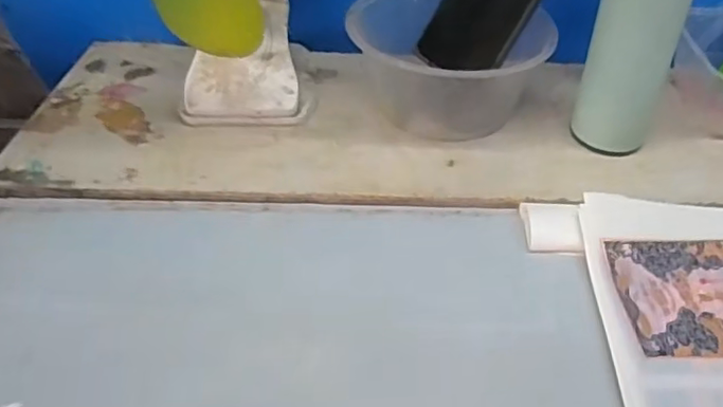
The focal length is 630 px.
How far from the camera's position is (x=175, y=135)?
0.529 meters

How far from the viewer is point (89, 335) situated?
390 millimetres

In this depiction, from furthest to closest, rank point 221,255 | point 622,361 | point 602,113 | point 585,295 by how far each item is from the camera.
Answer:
1. point 602,113
2. point 221,255
3. point 585,295
4. point 622,361

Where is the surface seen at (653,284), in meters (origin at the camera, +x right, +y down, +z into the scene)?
(0.196, 0.055, 0.398)

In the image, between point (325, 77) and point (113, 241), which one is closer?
point (113, 241)

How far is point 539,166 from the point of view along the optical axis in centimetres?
48.8

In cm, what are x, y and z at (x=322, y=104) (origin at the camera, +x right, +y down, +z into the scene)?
(-3.1, -8.6, 55.5)

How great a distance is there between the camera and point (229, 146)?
0.517 m

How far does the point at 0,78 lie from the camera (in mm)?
713

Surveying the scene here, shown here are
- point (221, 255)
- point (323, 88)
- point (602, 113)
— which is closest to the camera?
point (221, 255)

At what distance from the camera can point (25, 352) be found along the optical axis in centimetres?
38.1

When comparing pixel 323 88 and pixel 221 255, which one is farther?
pixel 323 88

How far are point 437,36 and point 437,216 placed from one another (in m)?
0.155

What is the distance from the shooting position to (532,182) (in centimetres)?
47.3

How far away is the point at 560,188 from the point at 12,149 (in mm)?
415

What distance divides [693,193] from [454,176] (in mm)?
187

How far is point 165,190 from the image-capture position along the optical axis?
1.582ft

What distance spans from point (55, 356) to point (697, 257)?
40.9cm

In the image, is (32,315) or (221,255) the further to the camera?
(221,255)

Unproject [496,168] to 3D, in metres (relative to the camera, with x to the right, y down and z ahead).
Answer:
(0.108, -0.028, 0.489)

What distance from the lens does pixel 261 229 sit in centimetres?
45.7

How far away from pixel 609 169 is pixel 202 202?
12.27 inches

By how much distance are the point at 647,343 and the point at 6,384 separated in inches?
14.22
